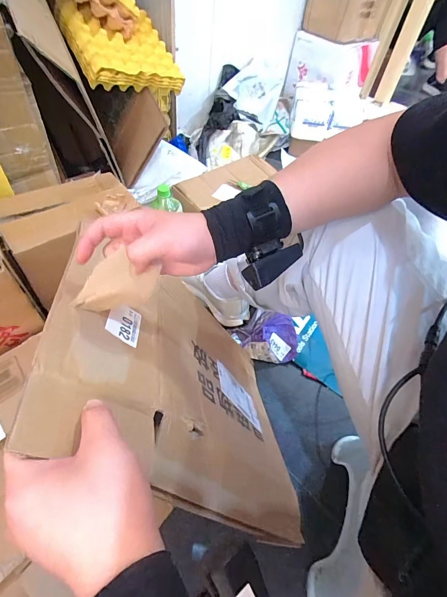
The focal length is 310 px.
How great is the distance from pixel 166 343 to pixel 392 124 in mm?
355

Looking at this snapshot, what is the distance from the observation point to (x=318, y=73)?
1.24 meters

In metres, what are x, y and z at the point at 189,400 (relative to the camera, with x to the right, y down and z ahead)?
(-0.040, 0.119, 0.370)

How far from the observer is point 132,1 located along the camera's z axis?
34.11 inches

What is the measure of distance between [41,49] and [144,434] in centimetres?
74.6

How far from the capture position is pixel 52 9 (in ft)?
2.61

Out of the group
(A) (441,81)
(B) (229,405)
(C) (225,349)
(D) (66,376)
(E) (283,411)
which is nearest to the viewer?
(D) (66,376)

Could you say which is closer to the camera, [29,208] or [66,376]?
[66,376]

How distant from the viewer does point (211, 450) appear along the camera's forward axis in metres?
0.37

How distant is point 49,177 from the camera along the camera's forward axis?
759 millimetres

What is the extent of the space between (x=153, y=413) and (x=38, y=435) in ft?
0.36

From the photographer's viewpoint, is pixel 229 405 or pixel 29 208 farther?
pixel 29 208

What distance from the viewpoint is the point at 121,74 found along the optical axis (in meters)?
0.85

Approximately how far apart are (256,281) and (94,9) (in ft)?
3.30

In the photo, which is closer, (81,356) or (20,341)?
(81,356)

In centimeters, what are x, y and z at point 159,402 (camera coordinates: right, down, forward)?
(-6.4, 10.4, 31.6)

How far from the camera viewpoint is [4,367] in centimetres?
57.9

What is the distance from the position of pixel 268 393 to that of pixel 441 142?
1.893ft

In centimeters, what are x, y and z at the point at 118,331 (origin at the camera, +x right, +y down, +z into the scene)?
(-11.6, 3.5, 34.2)

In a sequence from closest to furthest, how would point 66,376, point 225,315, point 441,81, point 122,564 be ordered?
point 122,564, point 66,376, point 225,315, point 441,81

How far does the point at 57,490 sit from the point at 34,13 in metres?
0.92

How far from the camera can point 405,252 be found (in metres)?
0.37

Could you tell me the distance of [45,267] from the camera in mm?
625
